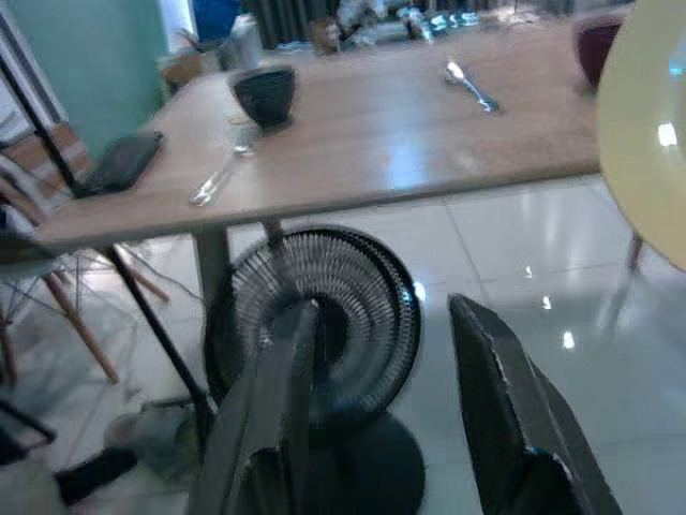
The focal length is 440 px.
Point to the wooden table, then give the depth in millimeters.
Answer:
(418, 160), 443 millimeters

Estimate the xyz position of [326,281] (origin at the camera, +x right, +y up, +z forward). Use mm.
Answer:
(-34, -35, 606)

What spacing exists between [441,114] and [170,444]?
888mm

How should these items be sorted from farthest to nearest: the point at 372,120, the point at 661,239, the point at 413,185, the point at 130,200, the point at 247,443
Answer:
1. the point at 372,120
2. the point at 130,200
3. the point at 413,185
4. the point at 661,239
5. the point at 247,443

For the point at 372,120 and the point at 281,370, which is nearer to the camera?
the point at 281,370

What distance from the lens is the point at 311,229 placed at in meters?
0.594

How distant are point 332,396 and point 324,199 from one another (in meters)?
0.328

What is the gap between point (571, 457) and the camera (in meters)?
0.064

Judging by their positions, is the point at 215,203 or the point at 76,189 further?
the point at 76,189

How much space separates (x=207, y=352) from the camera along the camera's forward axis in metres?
0.567

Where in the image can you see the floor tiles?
(556, 322)

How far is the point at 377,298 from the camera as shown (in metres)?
0.610

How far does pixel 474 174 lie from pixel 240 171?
259 millimetres

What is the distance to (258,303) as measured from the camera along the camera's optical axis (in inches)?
23.18

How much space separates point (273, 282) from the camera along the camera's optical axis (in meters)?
0.591

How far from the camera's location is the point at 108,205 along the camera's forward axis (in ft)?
1.583

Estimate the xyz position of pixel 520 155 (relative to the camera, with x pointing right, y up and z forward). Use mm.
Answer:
(162, 96, 416)

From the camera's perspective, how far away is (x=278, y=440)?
0.066 m

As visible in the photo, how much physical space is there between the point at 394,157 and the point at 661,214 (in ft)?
0.930
